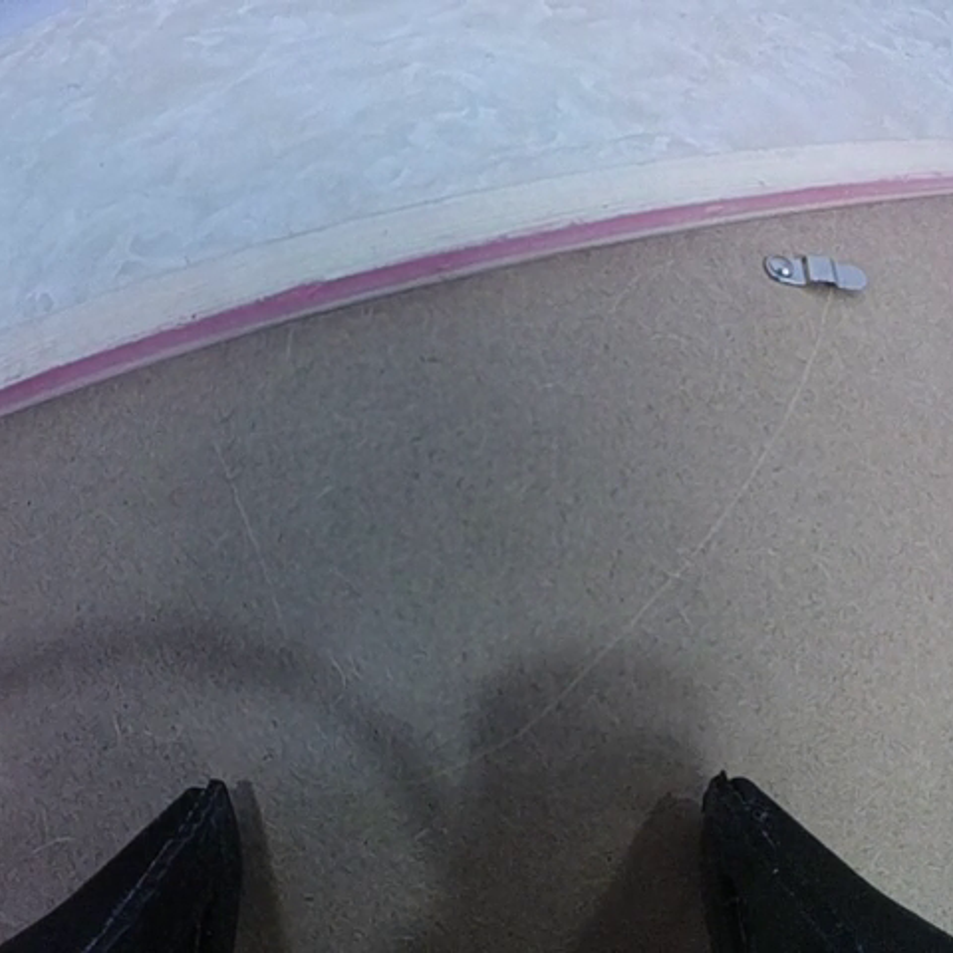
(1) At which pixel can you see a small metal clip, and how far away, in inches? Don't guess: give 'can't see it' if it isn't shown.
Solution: x=815, y=271, 5.3 inches
